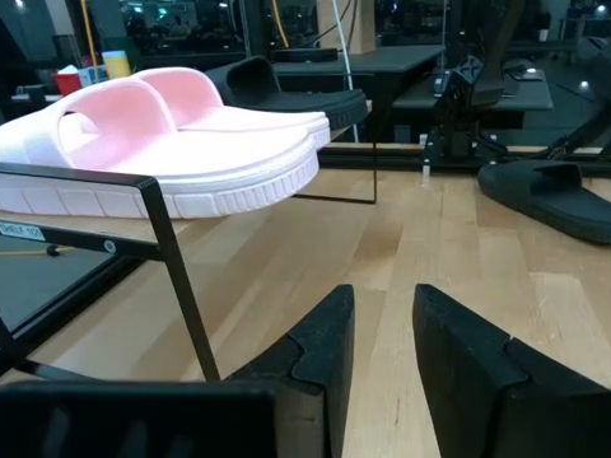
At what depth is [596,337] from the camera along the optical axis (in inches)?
12.42

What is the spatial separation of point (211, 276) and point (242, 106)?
0.187 metres

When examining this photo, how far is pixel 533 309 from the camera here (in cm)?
35.7

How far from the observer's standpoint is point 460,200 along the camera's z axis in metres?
0.585

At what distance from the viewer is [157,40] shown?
329.6cm

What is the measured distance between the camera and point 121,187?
0.231 m

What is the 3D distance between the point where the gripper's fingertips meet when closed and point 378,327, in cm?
26.6

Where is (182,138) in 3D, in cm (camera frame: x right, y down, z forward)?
(-8.7, -6.5, 30.4)

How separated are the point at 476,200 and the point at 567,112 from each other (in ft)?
1.389

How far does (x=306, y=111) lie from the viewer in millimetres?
362

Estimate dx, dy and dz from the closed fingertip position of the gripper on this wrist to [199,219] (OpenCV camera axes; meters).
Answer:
(-0.081, -0.026, 0.134)

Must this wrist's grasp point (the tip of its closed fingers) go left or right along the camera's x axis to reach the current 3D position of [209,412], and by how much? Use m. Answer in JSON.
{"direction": "left", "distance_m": 0.029}

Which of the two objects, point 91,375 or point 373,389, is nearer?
point 373,389

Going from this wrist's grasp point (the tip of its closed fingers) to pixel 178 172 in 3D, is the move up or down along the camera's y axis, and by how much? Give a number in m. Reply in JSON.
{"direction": "up", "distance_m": 0.051}

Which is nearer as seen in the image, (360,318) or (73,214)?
(73,214)

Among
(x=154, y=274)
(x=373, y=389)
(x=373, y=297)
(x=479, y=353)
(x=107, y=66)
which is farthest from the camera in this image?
(x=107, y=66)

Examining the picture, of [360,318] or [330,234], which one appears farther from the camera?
[330,234]

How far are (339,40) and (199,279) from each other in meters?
0.913

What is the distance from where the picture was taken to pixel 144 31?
3.288 metres

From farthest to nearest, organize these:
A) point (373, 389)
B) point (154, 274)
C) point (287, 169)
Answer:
point (154, 274) → point (373, 389) → point (287, 169)

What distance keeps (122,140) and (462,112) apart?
52.1 cm

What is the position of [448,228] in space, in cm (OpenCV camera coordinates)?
(18.3, -0.1, 51.2)

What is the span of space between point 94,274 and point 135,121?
0.235 meters

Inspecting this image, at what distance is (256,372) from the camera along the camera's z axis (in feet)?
0.205

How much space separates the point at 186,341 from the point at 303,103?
24.0 centimetres

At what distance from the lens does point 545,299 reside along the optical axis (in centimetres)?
36.8

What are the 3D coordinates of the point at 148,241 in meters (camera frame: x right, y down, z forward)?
(-0.082, 0.006, 0.225)
